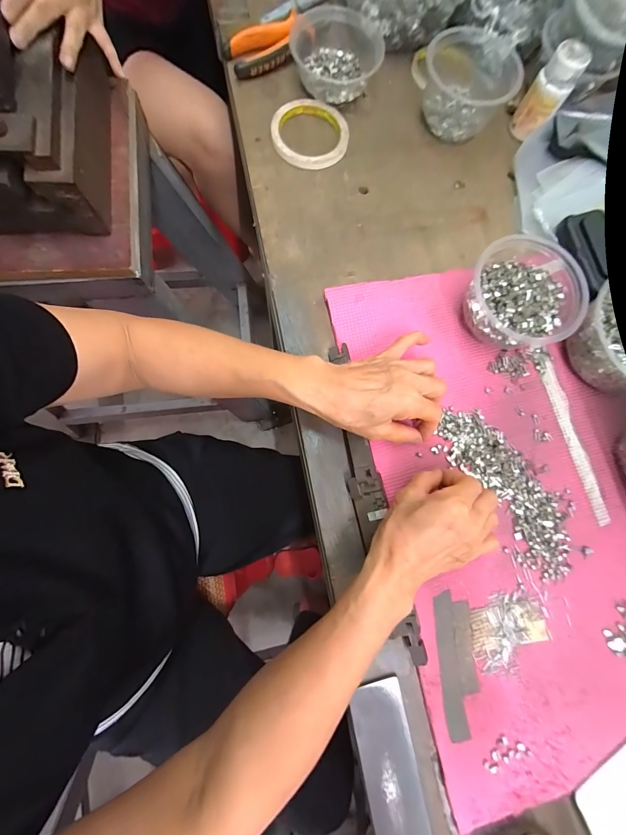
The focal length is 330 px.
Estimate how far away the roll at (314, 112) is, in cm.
41.7
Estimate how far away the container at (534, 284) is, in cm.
35.4
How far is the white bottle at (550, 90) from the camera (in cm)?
41.0
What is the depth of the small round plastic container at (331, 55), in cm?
41.5
